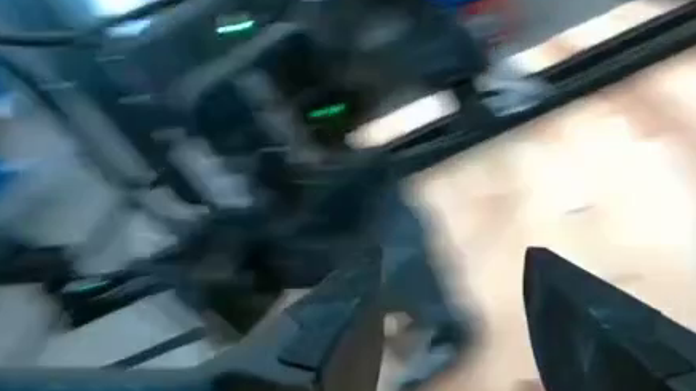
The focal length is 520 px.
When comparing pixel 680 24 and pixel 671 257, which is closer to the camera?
pixel 671 257

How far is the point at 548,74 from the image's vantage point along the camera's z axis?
61.9 centimetres

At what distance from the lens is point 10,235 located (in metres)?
0.699

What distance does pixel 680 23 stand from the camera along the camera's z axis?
56.7 centimetres

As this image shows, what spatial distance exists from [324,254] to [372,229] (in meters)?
0.023

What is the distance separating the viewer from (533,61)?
680mm

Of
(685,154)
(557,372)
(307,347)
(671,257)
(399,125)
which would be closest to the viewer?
(307,347)

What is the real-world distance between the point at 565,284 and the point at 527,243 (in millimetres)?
404

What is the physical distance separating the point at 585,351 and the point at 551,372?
0.049ft

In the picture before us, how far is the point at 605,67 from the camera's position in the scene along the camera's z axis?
0.577 meters

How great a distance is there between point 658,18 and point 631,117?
0.604 ft

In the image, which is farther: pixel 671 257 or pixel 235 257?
pixel 671 257

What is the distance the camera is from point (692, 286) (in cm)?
35.2

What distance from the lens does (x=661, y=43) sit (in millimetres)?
556

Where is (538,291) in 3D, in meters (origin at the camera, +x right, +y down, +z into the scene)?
(0.035, 0.018, 0.092)

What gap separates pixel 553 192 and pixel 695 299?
17.4 centimetres

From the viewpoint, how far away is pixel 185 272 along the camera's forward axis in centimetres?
24.3

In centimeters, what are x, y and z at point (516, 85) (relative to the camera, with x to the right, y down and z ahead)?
(21.0, -13.7, 61.5)

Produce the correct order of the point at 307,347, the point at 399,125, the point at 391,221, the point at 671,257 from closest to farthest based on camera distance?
the point at 307,347, the point at 391,221, the point at 671,257, the point at 399,125

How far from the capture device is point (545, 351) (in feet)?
0.296

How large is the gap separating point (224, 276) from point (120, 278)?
590 mm

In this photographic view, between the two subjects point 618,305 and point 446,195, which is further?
point 446,195

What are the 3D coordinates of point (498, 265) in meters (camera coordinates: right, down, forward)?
(0.139, 0.064, 0.461)
